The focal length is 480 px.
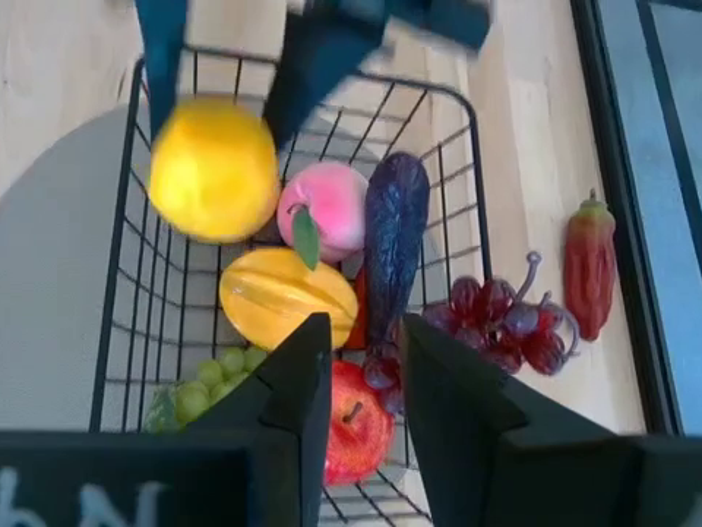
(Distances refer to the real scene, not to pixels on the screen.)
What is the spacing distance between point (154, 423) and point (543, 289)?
0.364 meters

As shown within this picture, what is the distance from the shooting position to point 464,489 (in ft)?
0.239

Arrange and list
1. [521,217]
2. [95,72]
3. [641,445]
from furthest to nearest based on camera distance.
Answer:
[521,217] > [95,72] > [641,445]

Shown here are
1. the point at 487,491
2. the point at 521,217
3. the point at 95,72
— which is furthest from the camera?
the point at 521,217

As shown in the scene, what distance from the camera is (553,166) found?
1.666 feet

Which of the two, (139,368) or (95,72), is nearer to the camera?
(139,368)

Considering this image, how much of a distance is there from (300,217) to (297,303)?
0.217 ft

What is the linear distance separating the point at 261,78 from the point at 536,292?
32.4cm

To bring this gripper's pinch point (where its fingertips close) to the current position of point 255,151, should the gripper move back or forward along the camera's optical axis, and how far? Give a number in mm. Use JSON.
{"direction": "forward", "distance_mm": 77}

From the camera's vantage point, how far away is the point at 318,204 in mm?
343

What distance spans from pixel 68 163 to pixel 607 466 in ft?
1.323

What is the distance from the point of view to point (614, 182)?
0.513 metres

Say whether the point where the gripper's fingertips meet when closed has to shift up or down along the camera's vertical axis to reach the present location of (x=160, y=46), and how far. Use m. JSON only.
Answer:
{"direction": "up", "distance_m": 0.093}

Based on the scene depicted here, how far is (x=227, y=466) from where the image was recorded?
0.034m

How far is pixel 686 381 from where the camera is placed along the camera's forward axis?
5.082 ft

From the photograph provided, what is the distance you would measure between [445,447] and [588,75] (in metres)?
0.588

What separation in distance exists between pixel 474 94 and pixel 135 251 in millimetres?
368

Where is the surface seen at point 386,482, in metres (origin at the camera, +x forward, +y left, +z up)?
(0.367, -0.027, -0.168)

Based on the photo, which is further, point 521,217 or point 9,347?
point 521,217

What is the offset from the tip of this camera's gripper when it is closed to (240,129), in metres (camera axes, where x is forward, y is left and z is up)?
(0.075, 0.045, 0.072)

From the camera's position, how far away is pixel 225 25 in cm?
43.0

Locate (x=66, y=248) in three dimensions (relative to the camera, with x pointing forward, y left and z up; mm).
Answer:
(334, 211, 11)

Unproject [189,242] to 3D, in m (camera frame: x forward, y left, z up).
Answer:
(0.366, 0.128, 0.017)

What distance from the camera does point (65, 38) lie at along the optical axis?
0.378 m

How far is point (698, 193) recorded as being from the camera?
5.895 feet

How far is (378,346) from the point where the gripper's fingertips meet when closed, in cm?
23.2
